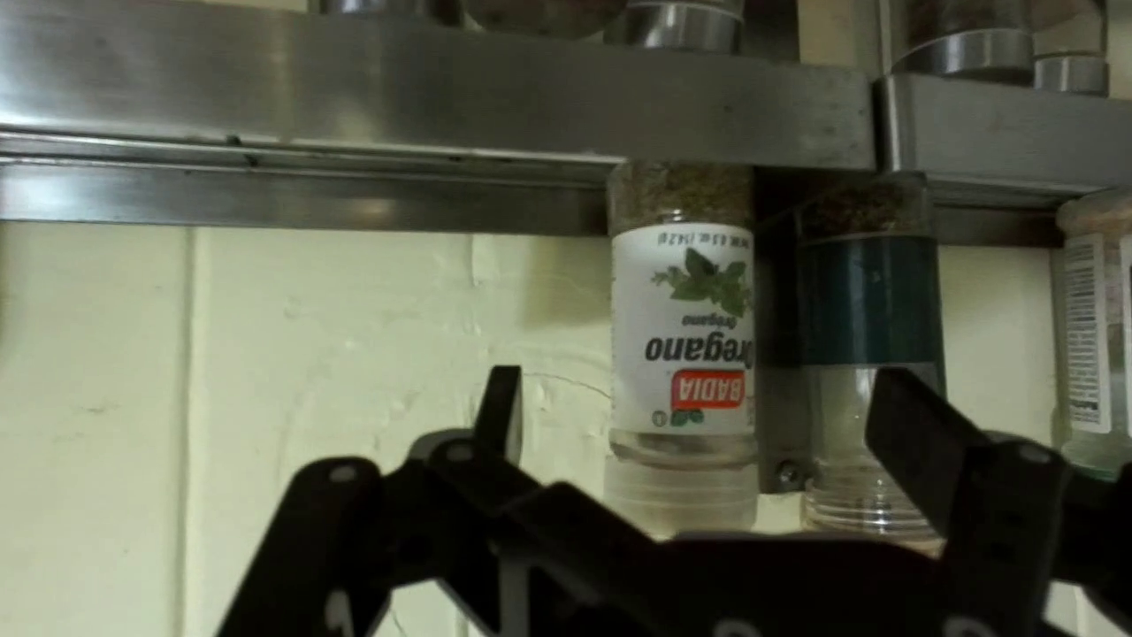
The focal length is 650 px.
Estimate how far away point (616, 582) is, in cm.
7.8
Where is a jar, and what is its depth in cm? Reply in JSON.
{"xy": [867, 241], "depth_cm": 20.1}
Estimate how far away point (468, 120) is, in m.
0.135
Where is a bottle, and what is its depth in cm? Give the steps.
Pixel: (682, 479)
Edge pixels: (613, 348), (752, 349)
Apparent size = sqrt((752 - 613)^2 + (349 - 348)^2) = 139 px
Actual size: about 3.9 cm
Depth = focal length * actual size / apparent size = 650 * 3.9 / 139 = 18.2 cm
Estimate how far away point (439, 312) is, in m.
0.214
